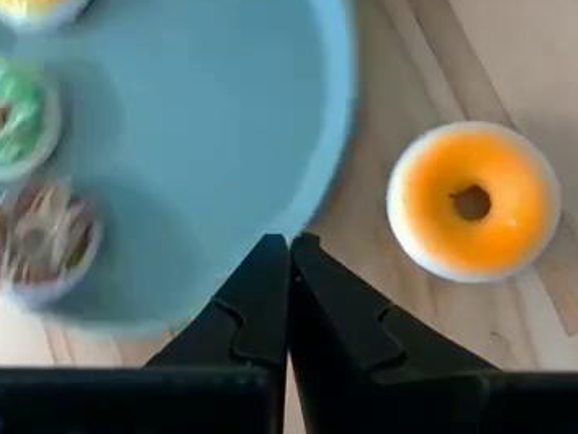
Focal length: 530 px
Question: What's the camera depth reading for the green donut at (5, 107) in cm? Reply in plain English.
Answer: Its depth is about 21.7 cm.

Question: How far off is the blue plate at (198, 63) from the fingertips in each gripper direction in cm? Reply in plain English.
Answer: The blue plate at (198, 63) is 2.9 cm left, 2.4 cm up and 11.5 cm forward.

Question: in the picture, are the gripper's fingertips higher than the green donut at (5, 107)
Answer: No.

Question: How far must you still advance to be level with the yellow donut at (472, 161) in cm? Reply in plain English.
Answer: Looks like 5.4 cm.

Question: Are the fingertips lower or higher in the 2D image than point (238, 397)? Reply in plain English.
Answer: The fingertips are higher in the 2D image.

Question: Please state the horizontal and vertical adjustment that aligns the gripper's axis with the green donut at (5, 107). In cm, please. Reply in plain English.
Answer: Adjust 10.9 cm left and 0.6 cm up.

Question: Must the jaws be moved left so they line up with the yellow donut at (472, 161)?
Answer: no

